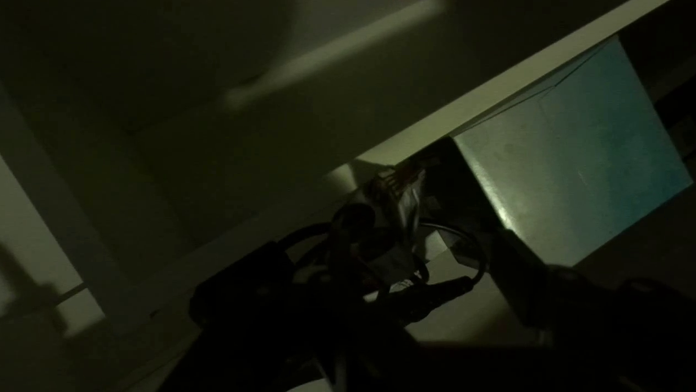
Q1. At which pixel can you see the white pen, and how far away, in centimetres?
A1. Not in frame.

